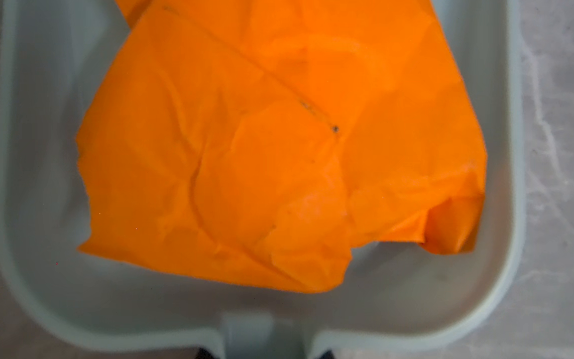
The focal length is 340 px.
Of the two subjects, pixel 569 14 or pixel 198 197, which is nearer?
pixel 198 197

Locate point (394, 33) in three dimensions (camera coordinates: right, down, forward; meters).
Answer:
(0.025, -0.032, 0.077)

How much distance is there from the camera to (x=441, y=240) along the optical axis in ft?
0.30

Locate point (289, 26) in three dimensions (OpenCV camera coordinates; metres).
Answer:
(0.000, -0.030, 0.069)

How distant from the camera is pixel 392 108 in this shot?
0.256 ft

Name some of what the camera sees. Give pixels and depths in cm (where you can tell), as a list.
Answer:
- dustpan (39, 111)
- creased orange scrap (264, 111): 6.8 cm

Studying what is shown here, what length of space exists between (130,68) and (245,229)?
40 millimetres

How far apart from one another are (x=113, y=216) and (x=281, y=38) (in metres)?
0.05

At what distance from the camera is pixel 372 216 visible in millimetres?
79

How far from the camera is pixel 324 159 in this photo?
7.1 centimetres

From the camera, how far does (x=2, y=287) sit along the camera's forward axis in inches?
3.74

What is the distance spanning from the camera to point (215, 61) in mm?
67

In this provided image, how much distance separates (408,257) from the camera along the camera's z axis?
100mm

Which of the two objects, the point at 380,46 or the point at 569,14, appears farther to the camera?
the point at 569,14

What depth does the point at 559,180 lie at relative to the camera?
4.37 inches

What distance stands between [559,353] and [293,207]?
0.348 feet

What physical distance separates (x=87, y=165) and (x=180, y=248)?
0.03 m
